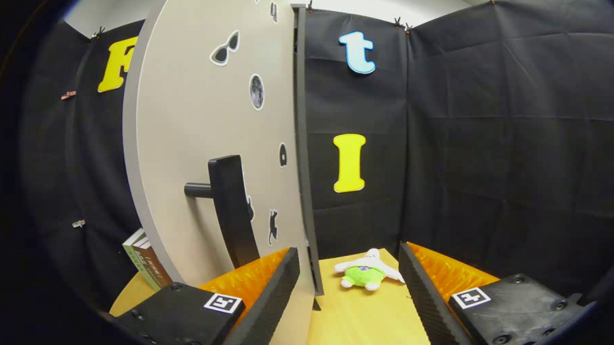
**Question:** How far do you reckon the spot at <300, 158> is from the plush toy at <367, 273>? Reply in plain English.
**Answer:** The straight-line distance between the spot at <300, 158> and the plush toy at <367, 273> is 57.5cm.

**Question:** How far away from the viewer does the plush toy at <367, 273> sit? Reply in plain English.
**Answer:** From the lens, the plush toy at <367, 273> is about 72.4cm away.

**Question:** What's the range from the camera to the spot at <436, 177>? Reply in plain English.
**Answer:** The distance from the camera to the spot at <436, 177> is 102.6cm.

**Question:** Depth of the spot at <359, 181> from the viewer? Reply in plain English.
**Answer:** From the look of it, the spot at <359, 181> is 119.4cm from the camera.

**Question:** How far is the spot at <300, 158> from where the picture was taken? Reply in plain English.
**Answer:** The depth of the spot at <300, 158> is 46.2cm.

